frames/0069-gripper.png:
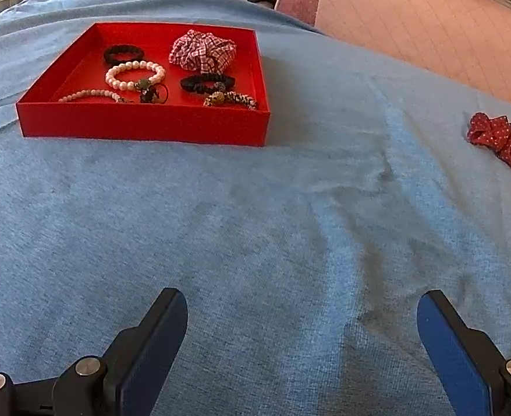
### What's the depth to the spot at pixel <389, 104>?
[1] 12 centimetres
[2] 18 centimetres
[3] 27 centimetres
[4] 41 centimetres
4

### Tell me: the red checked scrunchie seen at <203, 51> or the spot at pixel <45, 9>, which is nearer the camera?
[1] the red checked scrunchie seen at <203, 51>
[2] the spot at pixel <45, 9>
1

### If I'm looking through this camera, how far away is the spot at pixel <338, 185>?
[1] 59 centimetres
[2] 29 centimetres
2

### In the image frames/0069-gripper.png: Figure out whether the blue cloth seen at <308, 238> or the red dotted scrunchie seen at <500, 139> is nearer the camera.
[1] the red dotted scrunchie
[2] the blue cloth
2

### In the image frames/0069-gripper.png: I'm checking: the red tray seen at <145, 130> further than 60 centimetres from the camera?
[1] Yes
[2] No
2

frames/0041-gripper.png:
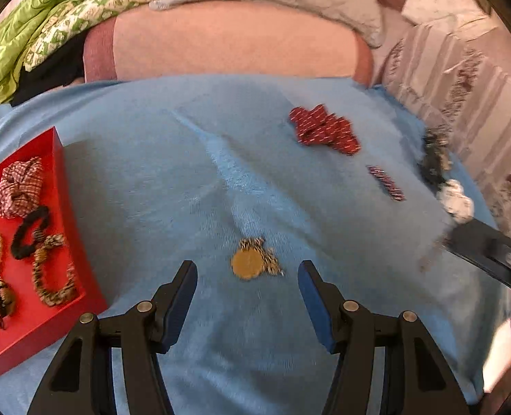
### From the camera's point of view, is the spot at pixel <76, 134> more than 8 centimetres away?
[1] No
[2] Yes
2

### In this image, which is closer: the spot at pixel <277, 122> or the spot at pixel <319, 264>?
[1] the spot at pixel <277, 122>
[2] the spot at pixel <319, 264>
2

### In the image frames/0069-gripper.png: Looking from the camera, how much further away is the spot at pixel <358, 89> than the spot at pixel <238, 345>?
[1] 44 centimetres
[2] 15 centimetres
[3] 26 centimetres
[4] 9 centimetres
3

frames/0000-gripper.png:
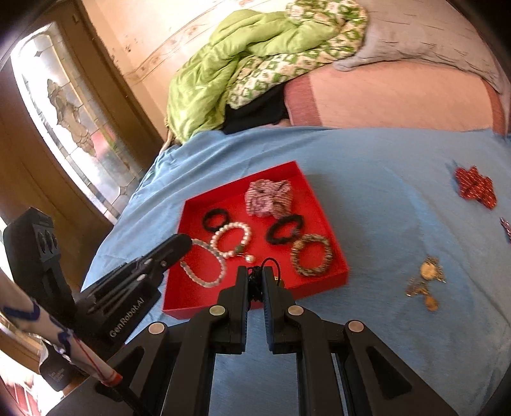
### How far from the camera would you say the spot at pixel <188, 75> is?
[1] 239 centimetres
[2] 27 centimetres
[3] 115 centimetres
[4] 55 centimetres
4

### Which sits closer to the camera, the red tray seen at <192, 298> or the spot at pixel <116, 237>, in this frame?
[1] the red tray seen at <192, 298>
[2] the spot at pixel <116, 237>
1

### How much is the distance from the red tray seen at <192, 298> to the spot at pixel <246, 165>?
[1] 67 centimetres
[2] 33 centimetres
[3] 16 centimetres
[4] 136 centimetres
2

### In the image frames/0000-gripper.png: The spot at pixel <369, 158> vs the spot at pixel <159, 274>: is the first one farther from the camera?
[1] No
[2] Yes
2

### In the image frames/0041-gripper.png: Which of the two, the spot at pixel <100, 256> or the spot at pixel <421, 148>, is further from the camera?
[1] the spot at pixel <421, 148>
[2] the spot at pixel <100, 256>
1

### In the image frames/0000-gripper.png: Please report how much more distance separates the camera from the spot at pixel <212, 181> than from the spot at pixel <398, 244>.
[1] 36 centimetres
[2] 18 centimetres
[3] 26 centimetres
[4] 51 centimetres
3

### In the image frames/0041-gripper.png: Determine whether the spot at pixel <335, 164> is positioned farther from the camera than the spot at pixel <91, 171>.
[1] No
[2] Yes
2

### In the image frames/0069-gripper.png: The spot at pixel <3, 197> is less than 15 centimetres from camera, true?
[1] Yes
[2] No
2

